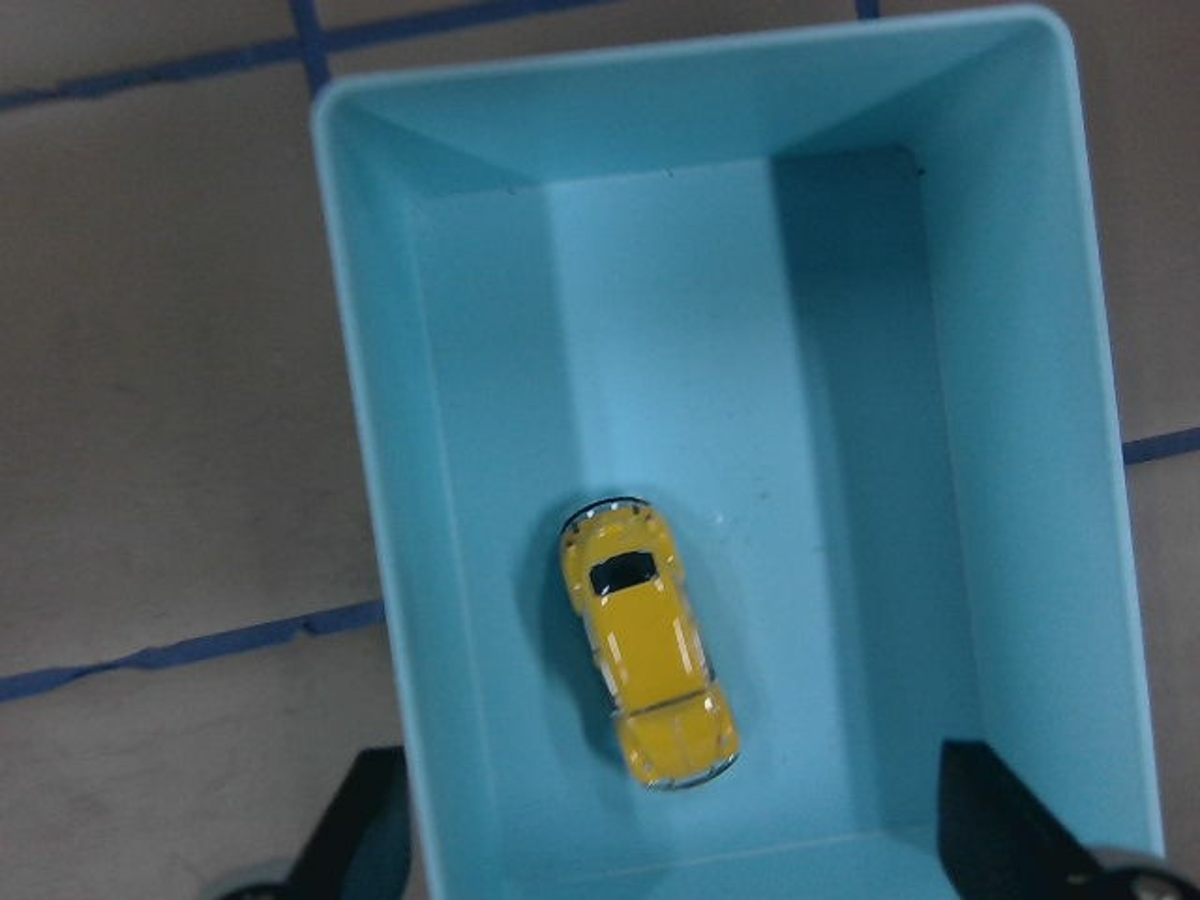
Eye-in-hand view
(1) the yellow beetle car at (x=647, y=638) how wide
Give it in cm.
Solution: 4.2 cm
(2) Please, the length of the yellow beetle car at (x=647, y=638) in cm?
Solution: 11.9 cm
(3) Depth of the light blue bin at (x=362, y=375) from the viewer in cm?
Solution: 26.9 cm
